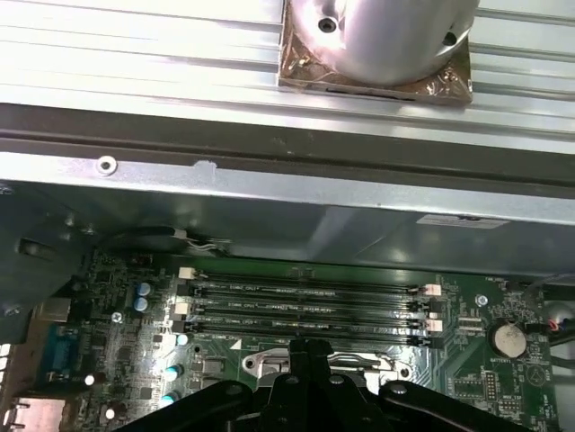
- Need the farther of pixel 215,177 and pixel 22,287 from the camera.
- Pixel 22,287
- Of pixel 265,82 and pixel 51,364, which is a longer way from the camera?
- Pixel 265,82
- Can you see whether pixel 73,128 or pixel 457,111 is farther from the camera?
- Pixel 457,111
- What's the camera's distance to pixel 254,141 (mm)?
- 85 mm
